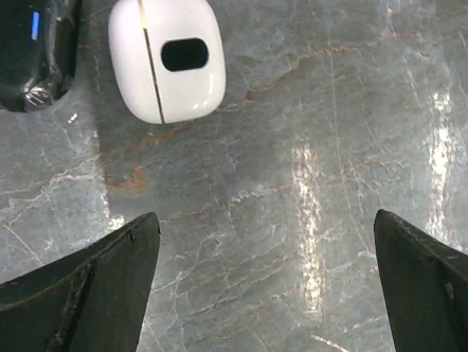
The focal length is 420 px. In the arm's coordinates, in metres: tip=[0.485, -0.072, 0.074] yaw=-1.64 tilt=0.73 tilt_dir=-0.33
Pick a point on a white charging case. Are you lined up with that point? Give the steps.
White charging case: pixel (164, 33)
Spot straight below the gripper: (240, 184)
Gap right in the picture ≈ -0.034 m
Gap up in the picture ≈ 0.068 m
Picture right, in the arm's axes = (cos(yaw), sin(yaw)) = (cos(-1.64), sin(-1.64)) = (-0.069, -0.998)
Picture up, in the arm's axes = (-sin(yaw), cos(yaw)) = (0.998, -0.069)
Move = gap right × picture right + gap up × picture up = -0.034 × (-0.069, -0.998) + 0.068 × (0.998, -0.069) = (0.070, 0.029) m
Target = tip + move = (0.485, -0.072) + (0.070, 0.029) = (0.555, -0.043) m
Length of the move = √(0.070² + 0.029²) = 0.076 m
Lined up (within 0.02 m)? 0.076 ≥ 0.02, so no
